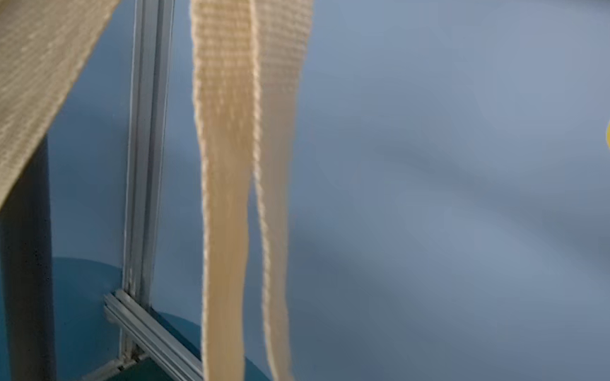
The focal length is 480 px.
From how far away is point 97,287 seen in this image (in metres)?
0.677

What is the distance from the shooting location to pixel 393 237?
47.3cm

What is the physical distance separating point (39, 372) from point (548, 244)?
0.370 meters

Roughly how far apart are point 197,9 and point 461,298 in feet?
1.333

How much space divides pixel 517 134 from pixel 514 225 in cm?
6.8

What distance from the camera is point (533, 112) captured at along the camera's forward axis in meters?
0.388

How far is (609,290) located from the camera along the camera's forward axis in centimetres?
37.1

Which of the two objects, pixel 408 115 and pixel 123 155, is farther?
pixel 123 155

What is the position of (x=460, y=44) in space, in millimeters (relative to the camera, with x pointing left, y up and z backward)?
(-124, 107, -414)

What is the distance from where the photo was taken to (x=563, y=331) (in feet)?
1.287

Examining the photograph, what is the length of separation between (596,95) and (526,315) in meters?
0.167

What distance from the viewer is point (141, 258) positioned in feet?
2.293

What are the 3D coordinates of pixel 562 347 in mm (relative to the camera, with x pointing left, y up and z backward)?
(-209, -121, -394)

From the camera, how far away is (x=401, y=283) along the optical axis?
0.475 meters

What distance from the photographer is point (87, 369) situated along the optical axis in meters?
0.704

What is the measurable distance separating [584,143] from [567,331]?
14.0 centimetres

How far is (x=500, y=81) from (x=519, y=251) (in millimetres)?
128

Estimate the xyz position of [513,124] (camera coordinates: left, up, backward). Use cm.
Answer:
(-16.2, 4.5, -39.6)

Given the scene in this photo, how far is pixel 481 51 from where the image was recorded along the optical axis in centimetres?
40.4
